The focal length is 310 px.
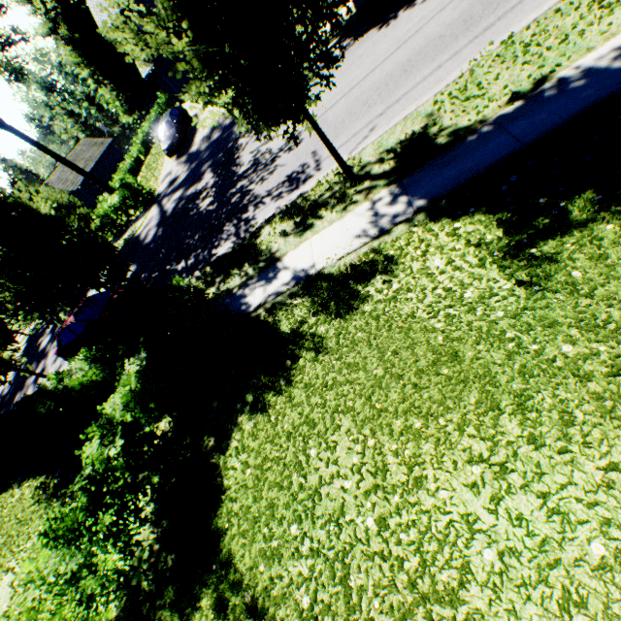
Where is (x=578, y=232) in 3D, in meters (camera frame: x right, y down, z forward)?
(3.12, -0.91, 3.61)

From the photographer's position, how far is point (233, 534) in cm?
417

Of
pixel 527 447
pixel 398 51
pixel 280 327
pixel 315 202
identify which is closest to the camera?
pixel 527 447

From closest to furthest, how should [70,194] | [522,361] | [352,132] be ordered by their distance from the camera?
[522,361]
[352,132]
[70,194]

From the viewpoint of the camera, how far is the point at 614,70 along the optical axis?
4418 millimetres

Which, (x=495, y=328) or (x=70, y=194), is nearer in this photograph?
(x=495, y=328)

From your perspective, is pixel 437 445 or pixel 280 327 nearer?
pixel 437 445

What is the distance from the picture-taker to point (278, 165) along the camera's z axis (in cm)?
1070

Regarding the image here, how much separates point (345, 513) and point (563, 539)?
1923 millimetres

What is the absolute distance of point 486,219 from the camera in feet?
14.8

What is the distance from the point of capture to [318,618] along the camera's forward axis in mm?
3059

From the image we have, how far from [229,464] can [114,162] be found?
42522 millimetres

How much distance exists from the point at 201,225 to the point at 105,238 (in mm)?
4389

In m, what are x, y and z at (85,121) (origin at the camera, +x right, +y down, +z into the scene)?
(-46.84, -39.36, 64.75)

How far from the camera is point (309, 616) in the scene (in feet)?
10.0

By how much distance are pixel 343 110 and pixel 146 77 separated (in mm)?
27447

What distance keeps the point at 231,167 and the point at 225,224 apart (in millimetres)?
4374

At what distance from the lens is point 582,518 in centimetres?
237

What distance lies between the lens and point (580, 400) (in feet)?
9.02

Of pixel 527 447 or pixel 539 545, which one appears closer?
pixel 539 545

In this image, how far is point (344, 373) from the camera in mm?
4559

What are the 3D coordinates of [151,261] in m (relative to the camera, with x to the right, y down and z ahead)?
(-7.59, -2.34, 14.86)

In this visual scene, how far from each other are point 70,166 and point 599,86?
30024 millimetres
